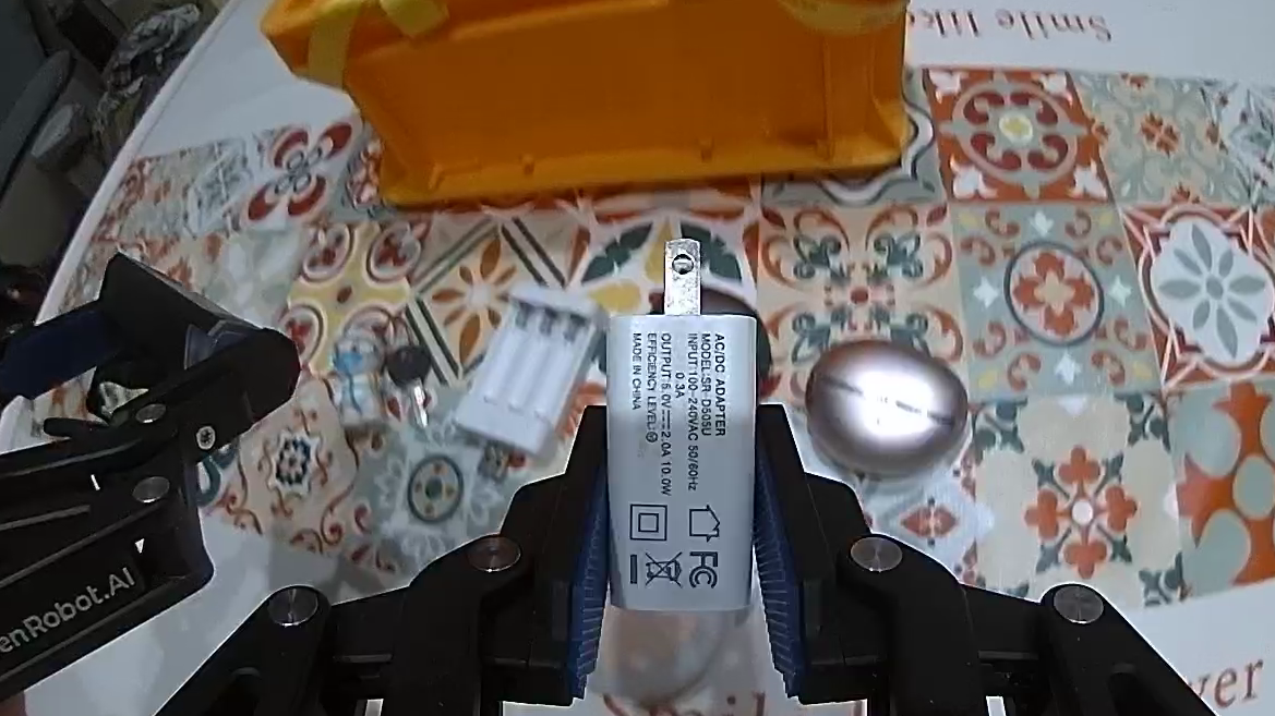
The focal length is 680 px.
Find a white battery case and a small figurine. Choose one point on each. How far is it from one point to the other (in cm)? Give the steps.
White battery case: at (530, 367), depth ≈ 29.5 cm
Small figurine: at (358, 374), depth ≈ 29.5 cm
Difference across the image ≈ 8.8 cm
Depth difference = 29.5 - 29.5 = 0.0 cm
Total distance = sqrt(difference across the image^2 + depth difference^2) = sqrt(8.8^2 + 0.0^2) = 8.8 cm
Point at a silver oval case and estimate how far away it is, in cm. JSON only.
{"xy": [883, 403], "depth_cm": 23.4}
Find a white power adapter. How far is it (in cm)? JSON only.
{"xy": [682, 489], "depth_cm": 9.4}
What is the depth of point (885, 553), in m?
0.072
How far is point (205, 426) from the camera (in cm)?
10.8
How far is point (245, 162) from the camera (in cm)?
44.6
